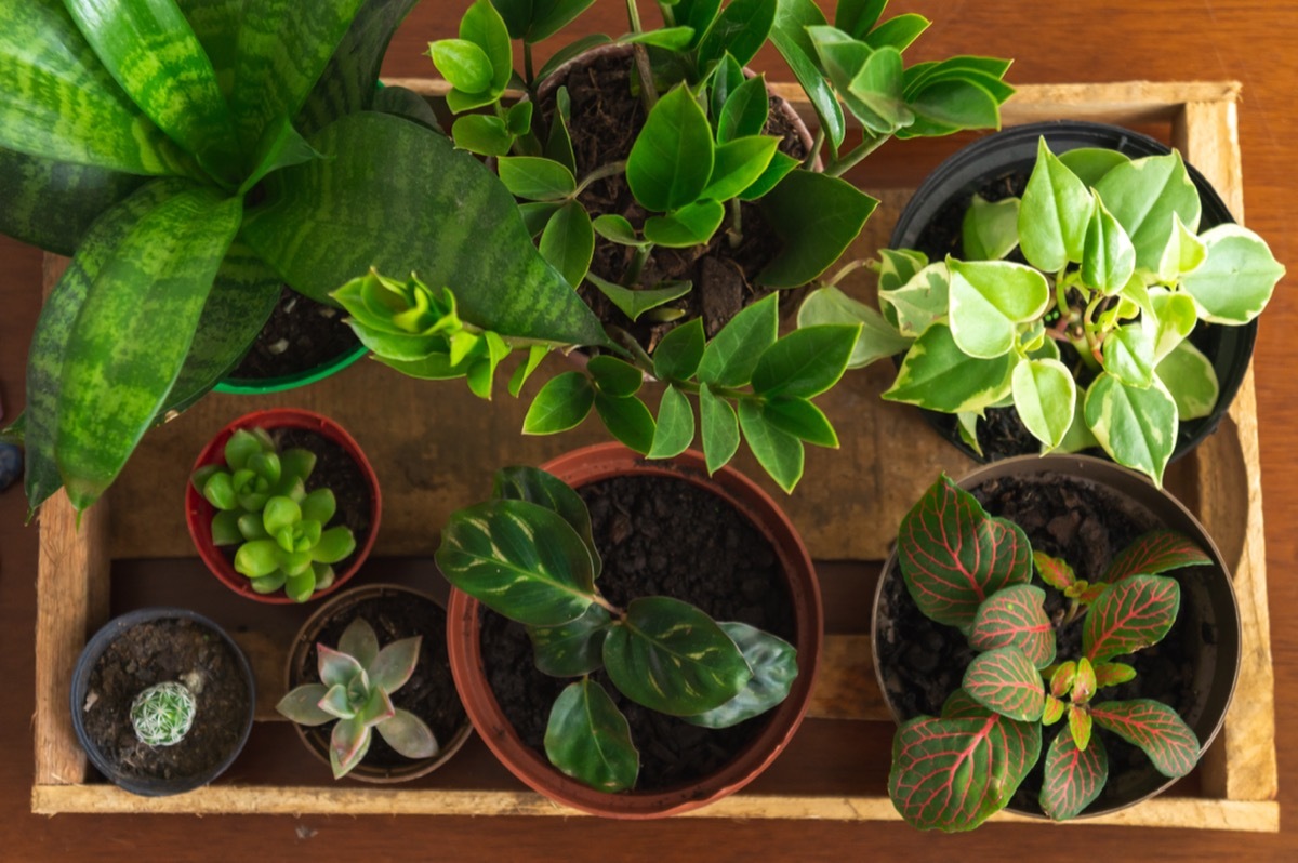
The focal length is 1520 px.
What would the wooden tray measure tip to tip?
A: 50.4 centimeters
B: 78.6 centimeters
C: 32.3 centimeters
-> A
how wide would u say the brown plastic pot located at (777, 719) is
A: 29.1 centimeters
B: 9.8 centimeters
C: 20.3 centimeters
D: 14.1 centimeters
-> D
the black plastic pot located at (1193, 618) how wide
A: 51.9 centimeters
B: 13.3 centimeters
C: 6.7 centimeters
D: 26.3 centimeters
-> B
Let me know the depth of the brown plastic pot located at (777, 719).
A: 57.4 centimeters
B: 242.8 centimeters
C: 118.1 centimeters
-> A
